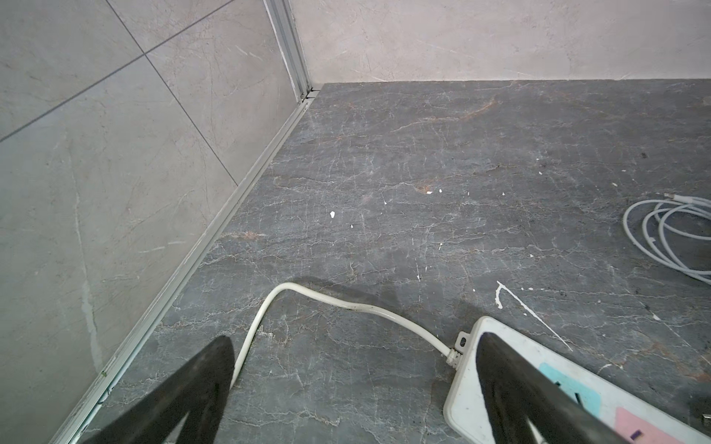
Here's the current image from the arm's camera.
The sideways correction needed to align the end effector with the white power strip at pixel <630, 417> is seventeen centimetres to the right.
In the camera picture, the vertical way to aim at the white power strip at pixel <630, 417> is down.
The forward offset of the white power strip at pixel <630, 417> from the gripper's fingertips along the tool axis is two centimetres.
